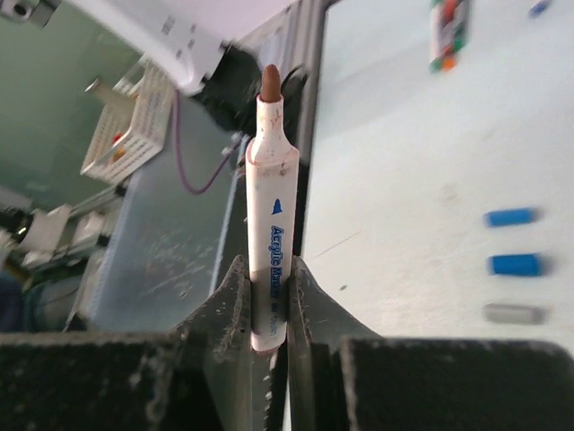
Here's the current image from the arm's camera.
<question>which is nearer, the surface at column 378, row 163 or the surface at column 309, row 78
A: the surface at column 309, row 78
B: the surface at column 378, row 163</question>
<answer>B</answer>
<question>distance the surface at column 378, row 163 and the surface at column 374, row 107
A: 5.2 cm
B: 8.4 cm</question>
<answer>B</answer>
<question>Depth reading at the surface at column 392, row 24?
A: 19.0 cm
B: 31.0 cm
C: 50.9 cm</question>
<answer>C</answer>
<question>Where along the depth axis is the surface at column 15, row 62, counting from the camera?
A: 128.1 cm
B: 364.6 cm
C: 615.2 cm
D: 216.1 cm</question>
<answer>A</answer>
<question>Assess if the surface at column 374, row 107 is at a larger distance from the camera than the surface at column 360, row 235.
A: No
B: Yes</question>
<answer>B</answer>
